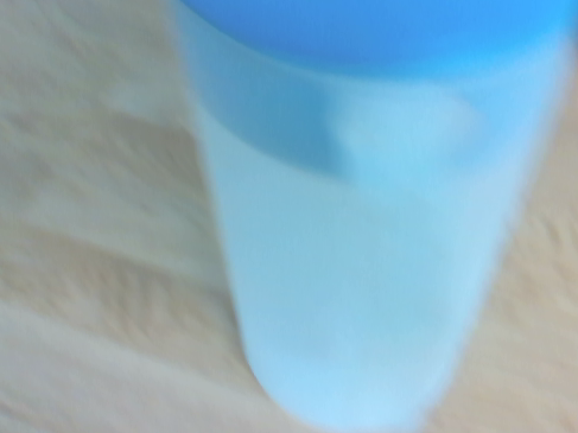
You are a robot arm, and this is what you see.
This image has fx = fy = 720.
the point at (349, 77) vs the blurred pitcher @ (361, 237), which is further away
the blurred pitcher @ (361, 237)
what is the distance from camera to the point at (401, 370) minus the distance to the point at (311, 49)
Give it in centimeters.
13.6 centimeters
Where along the depth axis is the point at (551, 403), counting from the camera? Give it in centimeters.
36.2 centimeters
Report the point-to-point distance between the blurred pitcher @ (361, 237) and the point at (401, 370). Give it in centimeters.
10.5 centimeters
